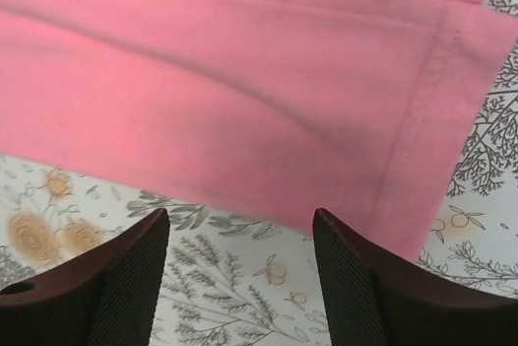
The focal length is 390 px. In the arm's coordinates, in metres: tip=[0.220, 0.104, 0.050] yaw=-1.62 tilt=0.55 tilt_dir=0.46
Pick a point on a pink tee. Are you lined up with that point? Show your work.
Pink tee: at (211, 66)
Spot straight below the gripper: (264, 177)
Error right in the picture ≈ -0.025 m
Error up in the picture ≈ 0.051 m
Picture right, in the arm's axes = (cos(yaw), sin(yaw)) = (cos(-1.62), sin(-1.62)) = (-0.049, -0.999)
Picture up, in the arm's axes = (-sin(yaw), cos(yaw)) = (0.999, -0.049)
Move = error right × picture right + error up × picture up = -0.025 × (-0.049, -0.999) + 0.051 × (0.999, -0.049) = (0.052, 0.022) m
New position = tip + move = (0.220, 0.104) + (0.052, 0.022) = (0.272, 0.126) m
Length of the move = √(0.052² + 0.022²) = 0.056 m
Lined up (within 0.02 m)? 0.056 ≥ 0.02, so no
